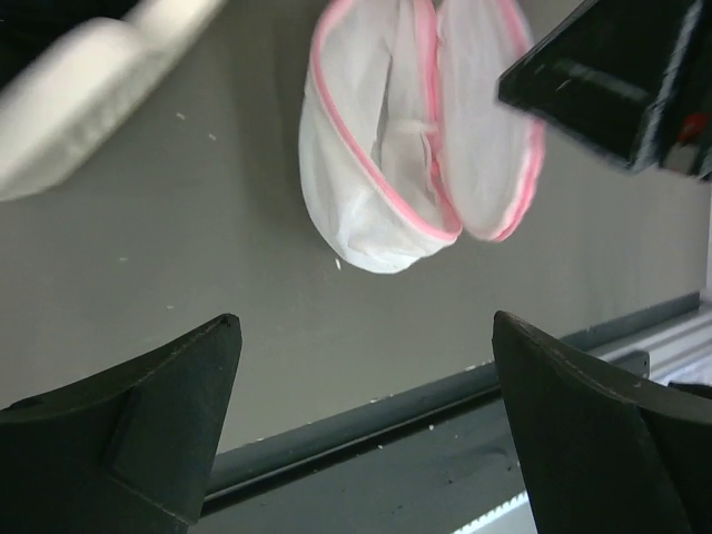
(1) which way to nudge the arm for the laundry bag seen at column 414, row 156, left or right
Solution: Right
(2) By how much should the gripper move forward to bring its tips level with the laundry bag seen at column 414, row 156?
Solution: 160 mm
